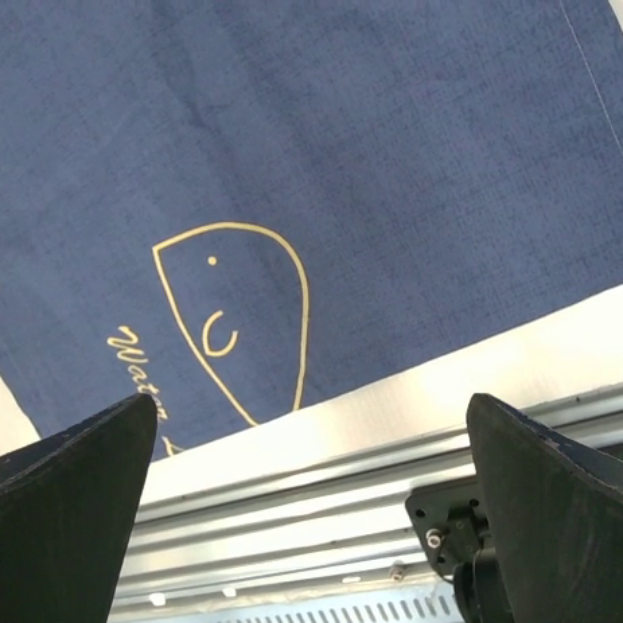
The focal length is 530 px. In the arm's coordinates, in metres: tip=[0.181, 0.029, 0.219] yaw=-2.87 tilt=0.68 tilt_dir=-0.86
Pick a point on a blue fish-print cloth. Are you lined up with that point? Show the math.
Blue fish-print cloth: at (237, 211)
Going straight down, the gripper lands at: (417, 278)
Offset right in the image ≈ -0.124 m
Offset up in the image ≈ 0.039 m
Image right, in the arm's axes = (cos(yaw), sin(yaw)) = (cos(-2.87), sin(-2.87)) = (-0.963, -0.268)
Image up, in the arm's axes = (-sin(yaw), cos(yaw)) = (0.268, -0.963)
Move = offset right × image right + offset up × image up = -0.124 × (-0.963, -0.268) + 0.039 × (0.268, -0.963) = (0.130, -0.004) m
Target = tip + move = (0.181, 0.029) + (0.130, -0.004) = (0.311, 0.025) m
Distance to move = √(0.130² + (-0.004)²) = 0.130 m
Lined up (within 0.02 m)? 0.130 ≥ 0.02, so no
